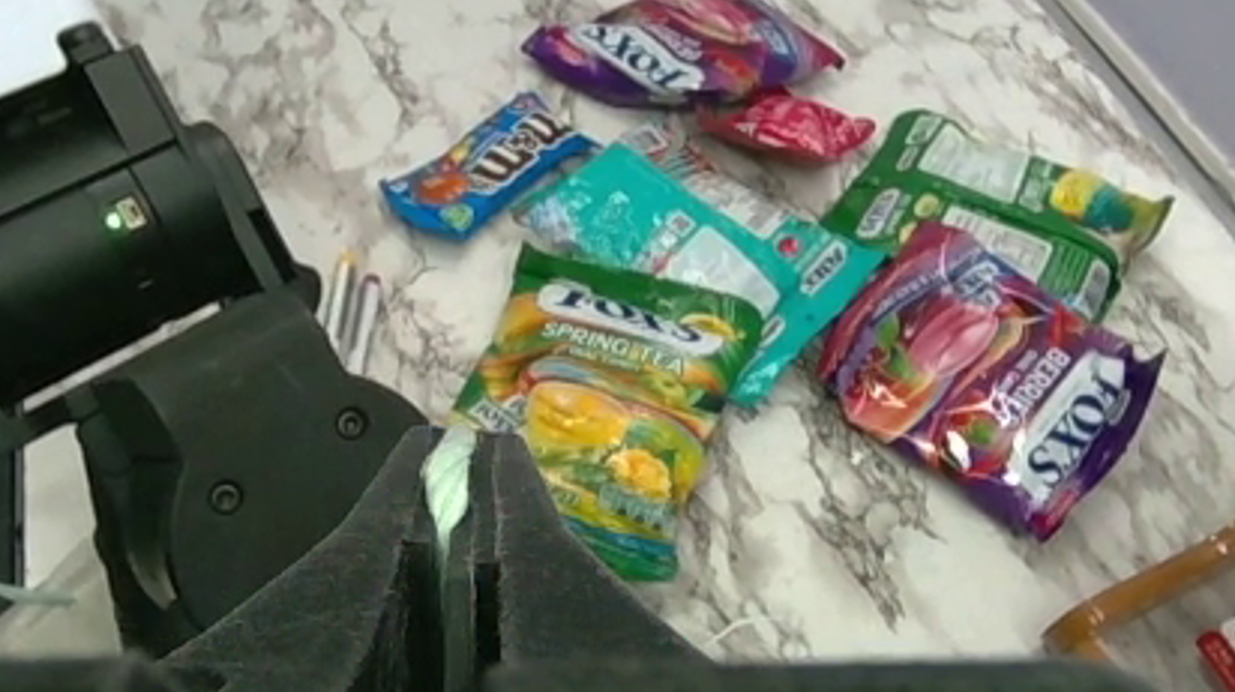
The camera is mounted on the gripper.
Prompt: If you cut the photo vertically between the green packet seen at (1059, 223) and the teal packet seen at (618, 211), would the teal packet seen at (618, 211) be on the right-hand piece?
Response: no

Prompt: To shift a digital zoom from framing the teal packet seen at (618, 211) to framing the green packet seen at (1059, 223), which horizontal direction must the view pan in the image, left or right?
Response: right

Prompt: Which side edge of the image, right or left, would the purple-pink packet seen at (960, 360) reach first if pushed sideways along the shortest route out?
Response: right

